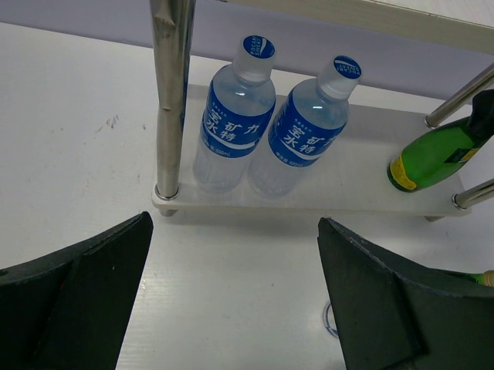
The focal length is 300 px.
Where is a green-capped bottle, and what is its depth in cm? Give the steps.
Position in the image: (441, 150)
Edges: (437, 128), (463, 164)
Span in pixels = sqrt((463 - 437)**2 + (164 - 128)**2) = 44 px
Physical span ~ 5.8 cm
Depth = focal length * physical span / span in pixels = 300 * 5.8 / 44 = 39.5 cm
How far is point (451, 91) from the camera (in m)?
0.683
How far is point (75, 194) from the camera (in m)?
0.414
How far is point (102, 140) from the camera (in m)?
0.457
